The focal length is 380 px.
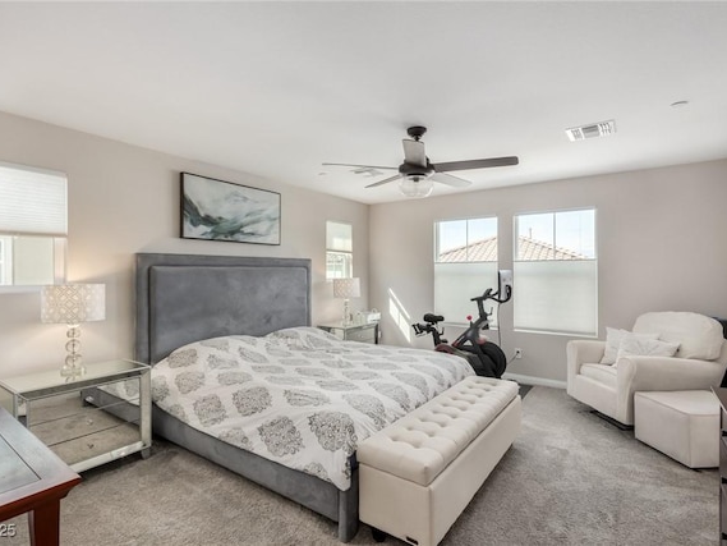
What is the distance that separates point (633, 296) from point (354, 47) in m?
4.33

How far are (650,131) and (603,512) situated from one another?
296 centimetres

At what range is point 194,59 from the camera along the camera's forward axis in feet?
6.91

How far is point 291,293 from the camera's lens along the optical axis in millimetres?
4796

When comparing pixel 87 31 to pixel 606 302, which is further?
pixel 606 302

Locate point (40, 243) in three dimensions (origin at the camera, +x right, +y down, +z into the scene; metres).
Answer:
(-2.54, -0.23, 2.93)

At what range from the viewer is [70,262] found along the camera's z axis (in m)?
3.04

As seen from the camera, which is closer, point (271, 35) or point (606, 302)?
point (271, 35)

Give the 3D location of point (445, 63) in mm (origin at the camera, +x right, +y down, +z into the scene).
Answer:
(463, -1190, 2183)

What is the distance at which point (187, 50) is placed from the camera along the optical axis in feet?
6.62

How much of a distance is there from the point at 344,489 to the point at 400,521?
32cm

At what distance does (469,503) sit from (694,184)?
4.17 meters

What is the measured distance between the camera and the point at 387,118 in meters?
2.94

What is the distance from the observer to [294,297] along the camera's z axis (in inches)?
190

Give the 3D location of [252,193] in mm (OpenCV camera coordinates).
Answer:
(-1328, -943, 4510)

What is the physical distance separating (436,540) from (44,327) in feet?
10.3

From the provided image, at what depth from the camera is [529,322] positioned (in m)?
5.21

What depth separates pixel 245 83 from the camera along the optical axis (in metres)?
2.39

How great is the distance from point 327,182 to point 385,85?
2588 millimetres

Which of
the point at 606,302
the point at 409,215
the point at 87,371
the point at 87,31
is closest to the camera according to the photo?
the point at 87,31

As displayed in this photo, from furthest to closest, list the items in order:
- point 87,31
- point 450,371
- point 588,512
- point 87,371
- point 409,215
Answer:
point 409,215 > point 450,371 > point 87,371 > point 588,512 > point 87,31

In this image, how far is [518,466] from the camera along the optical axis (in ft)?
9.57

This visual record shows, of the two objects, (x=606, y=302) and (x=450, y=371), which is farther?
(x=606, y=302)
